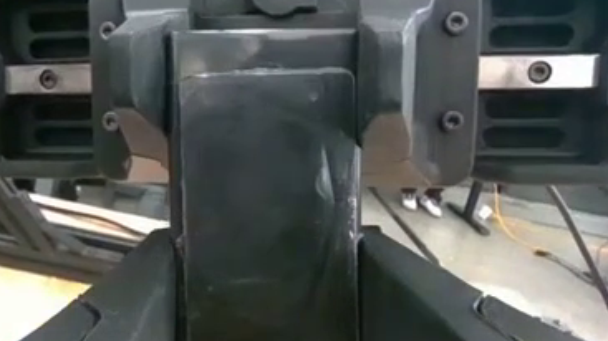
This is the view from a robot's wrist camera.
### Let me know the depth of point [9, 2].
1. 0.149 m 2. 0.233 m
1

### please estimate depth for point [317, 323]
1. 0.961 m 2. 0.445 m 3. 0.095 m 4. 0.206 m
3

### As seen in the photo, which lies farther from the camera: point [557, 264] or point [308, 80]?
1. point [308, 80] 2. point [557, 264]
2

### Is point [405, 149] in excess of 0.2 m from the lens?
1. Yes 2. No
2

### Point [370, 277] and point [557, 264]: distance?
1. 1.860 m 2. 4.084 m 3. 19.684 m 4. 8.966 m
2

### Does point [252, 259] fall at a range of less than 0.2 m from the camera?
1. No 2. Yes
2

### What distance is point [370, 277] from the camera at?
1. 0.092 m 2. 0.154 m 3. 0.429 m 4. 0.257 m
1

### Point [405, 149] from point [308, 80], distance?
1. 0.023 m 2. 0.013 m
1

